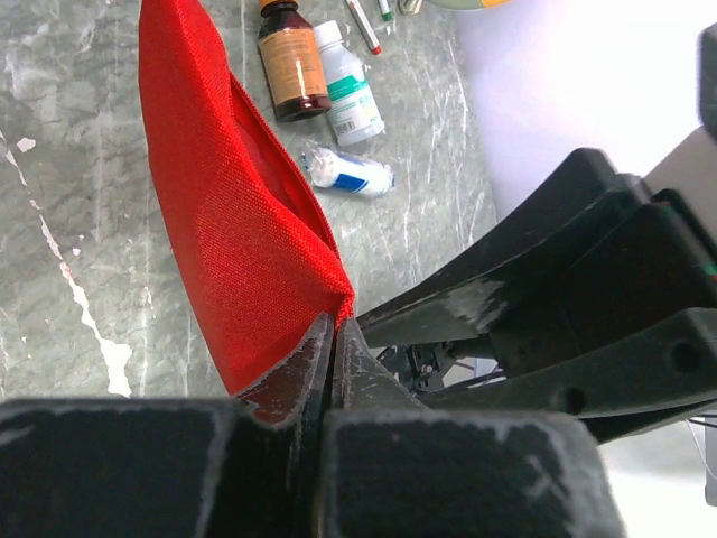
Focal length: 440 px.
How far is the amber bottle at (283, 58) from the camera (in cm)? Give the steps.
Actual span ~ 4.2 cm
Endpoints: (264, 64), (317, 50)
Span in pixels = sqrt((317 - 264)**2 + (64 - 50)**2) = 55 px
Distance from the camera = focal length * actual span / span in pixels = 440 * 4.2 / 55 = 33.6 cm
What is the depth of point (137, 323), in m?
0.268
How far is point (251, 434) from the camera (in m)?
0.041
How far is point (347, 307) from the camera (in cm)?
14.7
